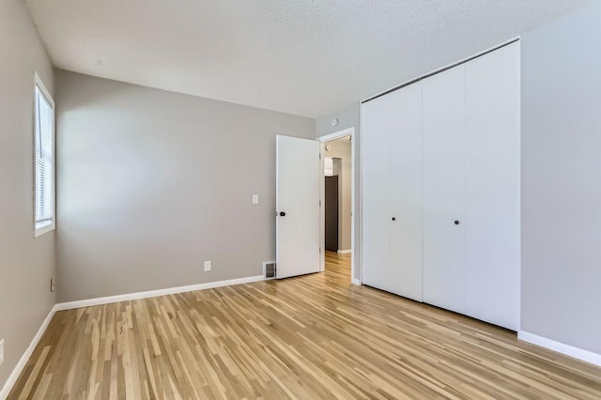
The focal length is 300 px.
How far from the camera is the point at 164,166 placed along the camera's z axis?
365 centimetres

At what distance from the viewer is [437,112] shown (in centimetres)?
313

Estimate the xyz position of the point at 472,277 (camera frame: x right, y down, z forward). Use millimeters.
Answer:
(1591, 715, 2797)

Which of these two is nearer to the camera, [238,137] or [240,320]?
[240,320]

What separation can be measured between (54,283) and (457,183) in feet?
13.5

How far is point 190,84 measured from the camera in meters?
3.49

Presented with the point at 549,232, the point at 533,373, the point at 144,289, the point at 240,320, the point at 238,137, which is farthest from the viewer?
the point at 238,137

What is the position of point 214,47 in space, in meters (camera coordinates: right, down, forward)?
(-0.75, -1.33, 2.63)

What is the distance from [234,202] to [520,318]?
10.8 feet

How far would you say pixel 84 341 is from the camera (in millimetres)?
2408

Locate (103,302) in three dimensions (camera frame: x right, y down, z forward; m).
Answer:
(-2.13, 1.11, 3.28)

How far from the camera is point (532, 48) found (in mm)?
2381

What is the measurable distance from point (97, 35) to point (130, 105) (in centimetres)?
109

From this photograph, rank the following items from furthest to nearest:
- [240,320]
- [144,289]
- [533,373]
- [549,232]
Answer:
[144,289], [240,320], [549,232], [533,373]

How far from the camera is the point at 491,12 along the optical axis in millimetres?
2156

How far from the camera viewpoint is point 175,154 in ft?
12.2

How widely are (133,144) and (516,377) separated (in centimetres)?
402

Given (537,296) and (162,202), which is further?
(162,202)

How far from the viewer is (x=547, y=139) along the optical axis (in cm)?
229

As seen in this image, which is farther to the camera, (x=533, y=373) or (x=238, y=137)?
(x=238, y=137)

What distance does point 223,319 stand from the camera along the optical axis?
2.85m

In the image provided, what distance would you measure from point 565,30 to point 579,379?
2.38 metres

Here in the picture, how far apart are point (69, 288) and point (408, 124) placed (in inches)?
159
